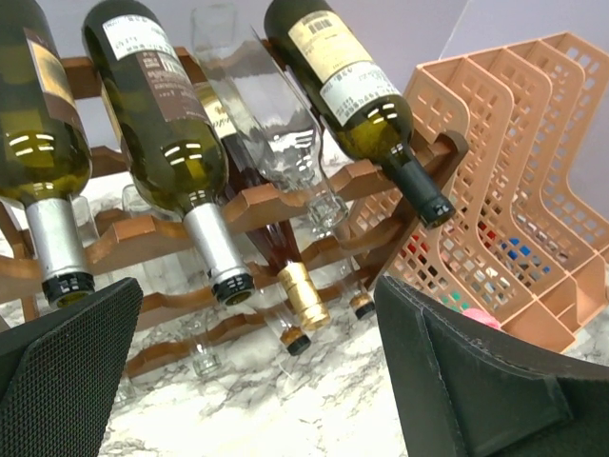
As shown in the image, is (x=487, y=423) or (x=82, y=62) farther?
(x=82, y=62)

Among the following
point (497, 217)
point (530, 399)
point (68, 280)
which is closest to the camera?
point (530, 399)

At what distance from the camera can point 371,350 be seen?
1.777ft

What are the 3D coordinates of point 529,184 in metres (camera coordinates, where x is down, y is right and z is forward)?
(-0.069, 0.353, 0.669)

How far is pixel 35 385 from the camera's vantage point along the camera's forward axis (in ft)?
0.26

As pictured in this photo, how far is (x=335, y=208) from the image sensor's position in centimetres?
31.9

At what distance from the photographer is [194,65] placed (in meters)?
0.43

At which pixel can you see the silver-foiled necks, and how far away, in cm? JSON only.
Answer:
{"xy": [55, 248], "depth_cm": 24.3}

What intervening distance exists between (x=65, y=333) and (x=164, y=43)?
312 mm

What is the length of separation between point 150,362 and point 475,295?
0.46 metres

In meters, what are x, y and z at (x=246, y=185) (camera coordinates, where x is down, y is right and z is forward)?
(-0.045, -0.061, 0.428)

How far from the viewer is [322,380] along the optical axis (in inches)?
19.78

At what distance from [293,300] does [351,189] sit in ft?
0.39

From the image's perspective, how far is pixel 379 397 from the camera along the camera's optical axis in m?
0.51

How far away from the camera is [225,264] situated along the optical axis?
10.59 inches

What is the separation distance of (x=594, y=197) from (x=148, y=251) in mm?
765

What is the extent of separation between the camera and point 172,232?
11.34 inches

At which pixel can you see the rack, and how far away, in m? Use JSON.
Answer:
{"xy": [155, 233], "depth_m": 0.275}

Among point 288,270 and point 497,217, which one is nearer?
point 288,270
